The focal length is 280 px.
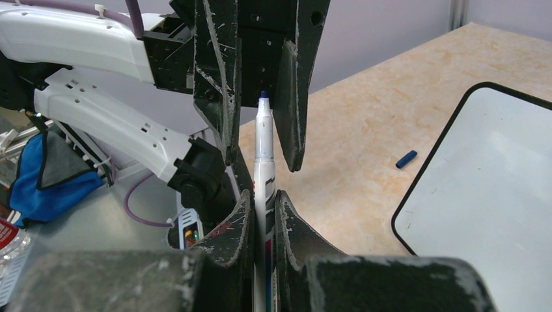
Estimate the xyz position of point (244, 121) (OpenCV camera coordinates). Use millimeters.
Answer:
(-86, -97, 759)

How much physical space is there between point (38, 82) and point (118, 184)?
0.39 metres

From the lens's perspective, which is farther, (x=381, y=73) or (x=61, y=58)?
(x=381, y=73)

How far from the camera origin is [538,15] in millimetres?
608

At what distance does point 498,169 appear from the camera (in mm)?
263

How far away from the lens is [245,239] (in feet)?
0.28

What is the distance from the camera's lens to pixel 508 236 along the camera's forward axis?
0.25 meters

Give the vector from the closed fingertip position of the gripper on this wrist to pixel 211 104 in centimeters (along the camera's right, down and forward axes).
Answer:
(-3.6, -5.3, 2.4)

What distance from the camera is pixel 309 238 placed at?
0.274ft

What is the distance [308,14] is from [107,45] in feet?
0.78

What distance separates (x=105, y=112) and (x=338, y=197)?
1.212 feet

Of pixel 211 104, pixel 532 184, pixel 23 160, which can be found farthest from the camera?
pixel 23 160

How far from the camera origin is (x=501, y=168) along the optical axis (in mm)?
261

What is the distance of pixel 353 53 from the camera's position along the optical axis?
0.76 meters

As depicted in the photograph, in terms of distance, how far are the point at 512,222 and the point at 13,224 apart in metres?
0.91

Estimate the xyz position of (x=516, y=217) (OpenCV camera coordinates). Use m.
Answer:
(0.216, 0.054, 0.250)

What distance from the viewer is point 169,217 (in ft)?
1.82

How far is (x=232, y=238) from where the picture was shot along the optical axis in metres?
0.08

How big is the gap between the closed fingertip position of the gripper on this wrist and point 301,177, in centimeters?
38.3

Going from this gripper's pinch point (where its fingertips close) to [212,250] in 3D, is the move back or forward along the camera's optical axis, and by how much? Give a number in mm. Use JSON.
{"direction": "back", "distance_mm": 78}

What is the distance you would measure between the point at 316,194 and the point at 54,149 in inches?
27.20

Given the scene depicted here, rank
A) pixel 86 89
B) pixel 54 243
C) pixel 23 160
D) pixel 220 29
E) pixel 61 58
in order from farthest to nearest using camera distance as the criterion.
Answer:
pixel 23 160 → pixel 54 243 → pixel 86 89 → pixel 61 58 → pixel 220 29

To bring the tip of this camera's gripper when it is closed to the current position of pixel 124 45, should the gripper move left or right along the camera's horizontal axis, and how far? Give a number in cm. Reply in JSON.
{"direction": "left", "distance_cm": 14.7}

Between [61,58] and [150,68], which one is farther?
[61,58]

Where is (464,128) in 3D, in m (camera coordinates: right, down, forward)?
(0.198, -0.031, 0.293)

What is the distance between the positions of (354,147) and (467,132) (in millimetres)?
257
